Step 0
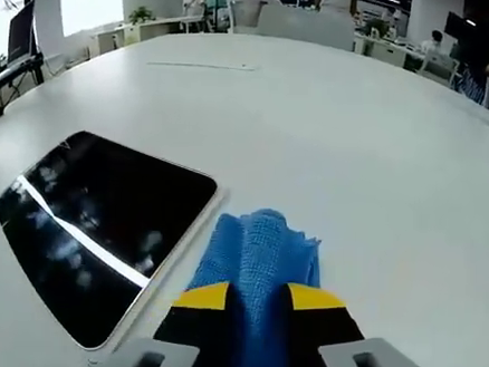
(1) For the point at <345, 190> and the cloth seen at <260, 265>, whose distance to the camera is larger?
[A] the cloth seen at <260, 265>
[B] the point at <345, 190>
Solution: [B]
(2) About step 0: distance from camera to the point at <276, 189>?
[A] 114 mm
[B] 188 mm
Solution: [B]
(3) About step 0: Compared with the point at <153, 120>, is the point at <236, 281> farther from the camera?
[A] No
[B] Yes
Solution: [A]
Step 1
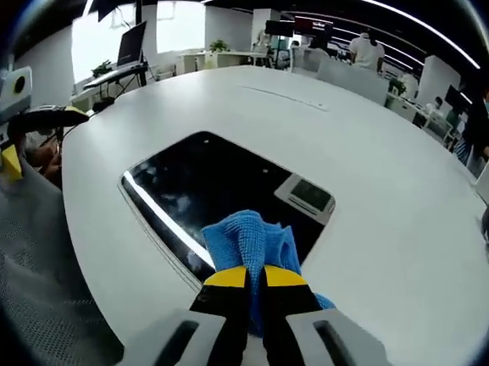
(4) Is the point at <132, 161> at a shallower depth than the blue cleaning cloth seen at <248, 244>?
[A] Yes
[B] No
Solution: [B]
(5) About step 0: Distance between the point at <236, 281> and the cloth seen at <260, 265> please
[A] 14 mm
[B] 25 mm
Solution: [A]
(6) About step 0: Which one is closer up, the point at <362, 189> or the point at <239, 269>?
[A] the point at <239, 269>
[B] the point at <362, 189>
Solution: [A]
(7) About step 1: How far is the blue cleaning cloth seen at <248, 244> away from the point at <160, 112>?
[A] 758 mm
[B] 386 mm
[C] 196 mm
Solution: [B]
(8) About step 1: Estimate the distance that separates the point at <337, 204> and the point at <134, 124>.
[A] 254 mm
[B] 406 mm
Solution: [B]
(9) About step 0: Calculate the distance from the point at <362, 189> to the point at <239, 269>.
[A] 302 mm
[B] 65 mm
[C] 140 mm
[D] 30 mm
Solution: [C]
